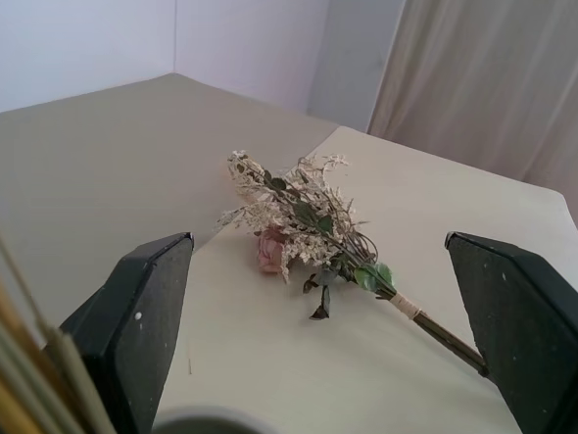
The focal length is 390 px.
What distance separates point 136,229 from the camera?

14.4 in

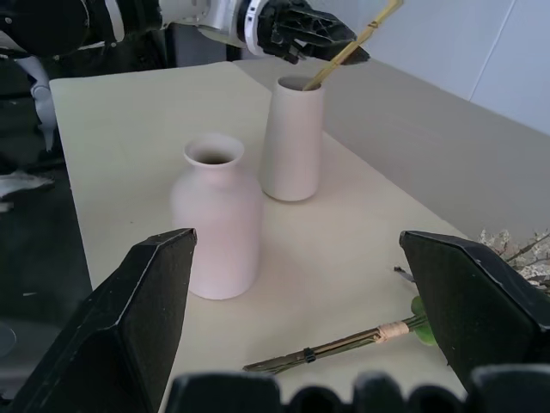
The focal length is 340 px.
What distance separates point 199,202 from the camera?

9.9 in

